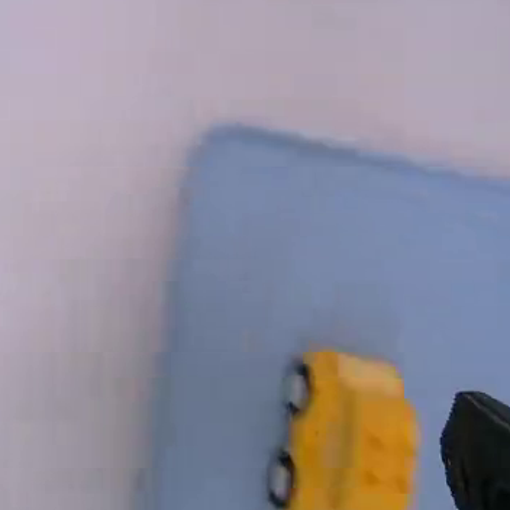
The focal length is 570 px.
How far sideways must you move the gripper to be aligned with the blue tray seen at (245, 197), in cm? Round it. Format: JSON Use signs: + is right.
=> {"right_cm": 4}
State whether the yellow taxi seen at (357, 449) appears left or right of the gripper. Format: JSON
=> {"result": "right"}
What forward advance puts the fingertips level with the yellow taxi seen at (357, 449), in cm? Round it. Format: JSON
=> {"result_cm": 12}
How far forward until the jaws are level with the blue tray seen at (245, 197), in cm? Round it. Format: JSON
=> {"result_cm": 25}
